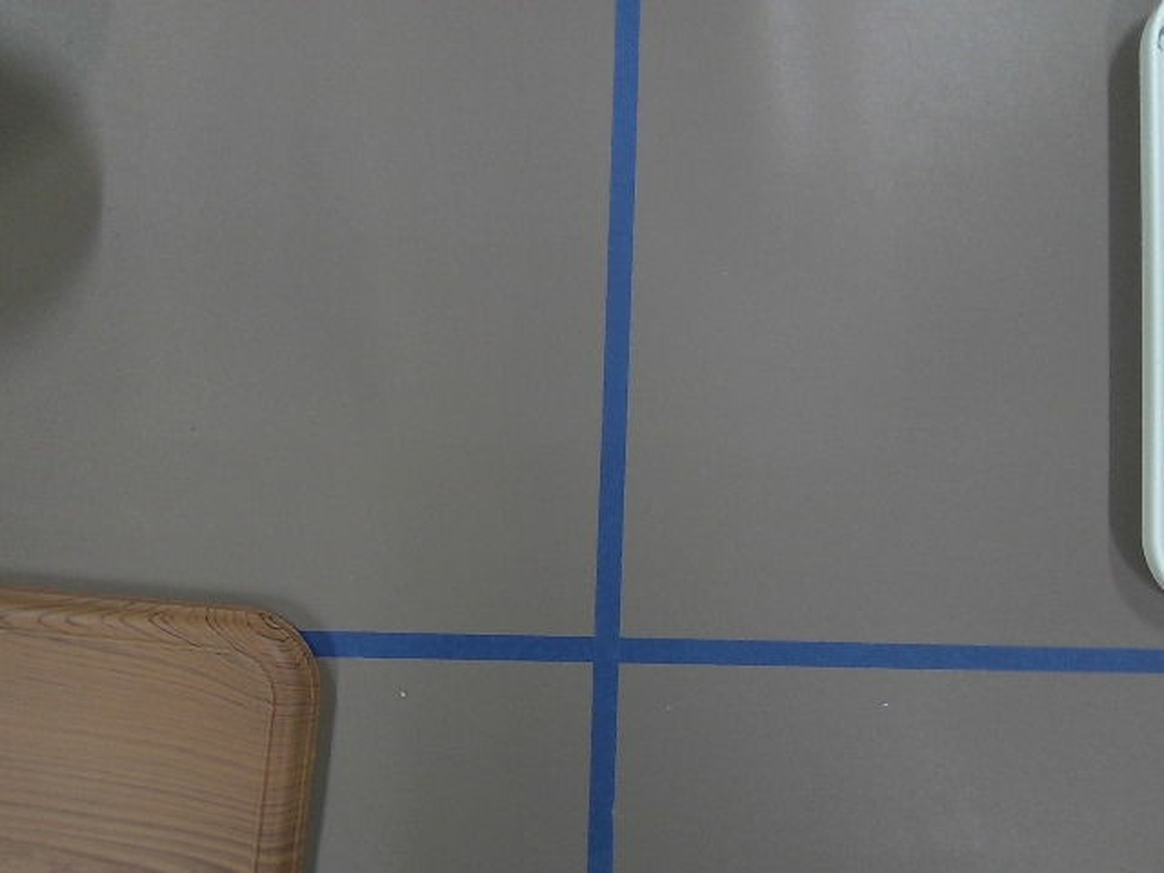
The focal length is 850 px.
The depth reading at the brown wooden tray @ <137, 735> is 30.7 cm.
